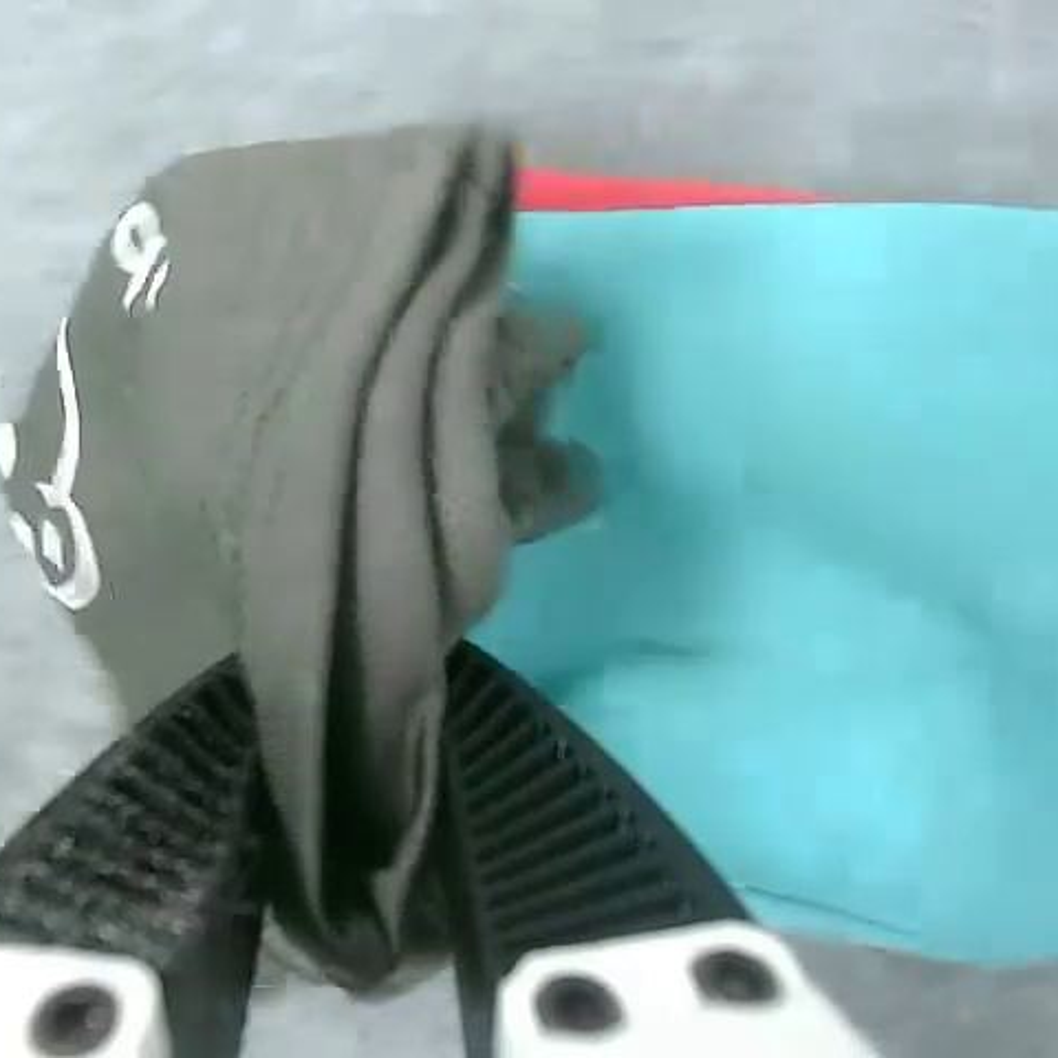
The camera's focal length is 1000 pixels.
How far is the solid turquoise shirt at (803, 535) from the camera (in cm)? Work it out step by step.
True size ≈ 14.1 cm
Edges: (803, 206), (803, 929)
Apparent size = 929 - 206 = 723 px
Distance = focal length * true size / apparent size = 1000 * 14.1 / 723 = 19.5 cm
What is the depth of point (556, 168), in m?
0.26
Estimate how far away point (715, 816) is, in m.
0.20
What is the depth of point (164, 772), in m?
0.10
